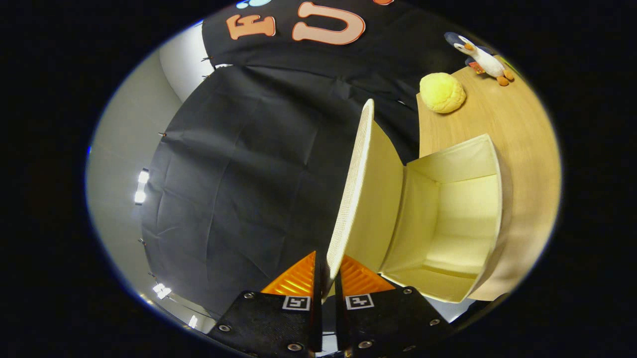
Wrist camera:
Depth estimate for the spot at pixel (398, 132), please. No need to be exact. About 719 millimeters.
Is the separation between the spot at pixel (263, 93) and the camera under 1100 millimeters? Yes.
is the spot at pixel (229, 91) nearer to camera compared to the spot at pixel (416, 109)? Yes.
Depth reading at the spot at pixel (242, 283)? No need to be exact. About 518 millimeters.
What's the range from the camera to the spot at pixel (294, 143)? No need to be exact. About 628 millimeters.
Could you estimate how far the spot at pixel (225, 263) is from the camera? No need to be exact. About 518 millimeters.
